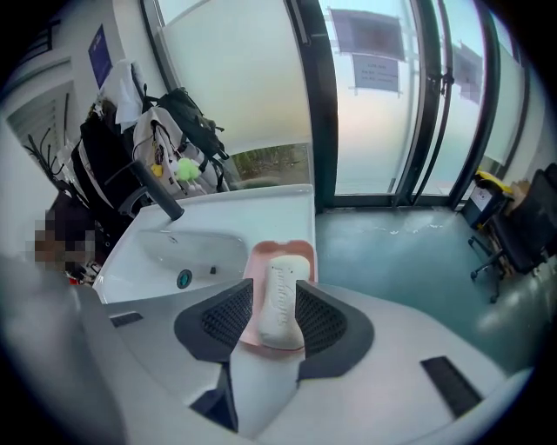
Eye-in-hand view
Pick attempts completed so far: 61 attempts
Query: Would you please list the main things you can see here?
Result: I can see a gripper, a bar of soap, a pink dish, a white sink with a dark faucet, hanging bags, glass doors and a black office chair.
Query: Which lies at the greater depth: the pink soap dish located at x=262, y=255 or the point at x=323, y=191?
Result: point at x=323, y=191
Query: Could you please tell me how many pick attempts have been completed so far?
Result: 61 attempts.
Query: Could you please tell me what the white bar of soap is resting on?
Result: On the pink soap dish.
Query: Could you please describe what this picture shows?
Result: A gripper's dark jaws are around a white bar of soap on a pink dish by a white sink, with bags hanging on the left and glass doors and an office chair behind.
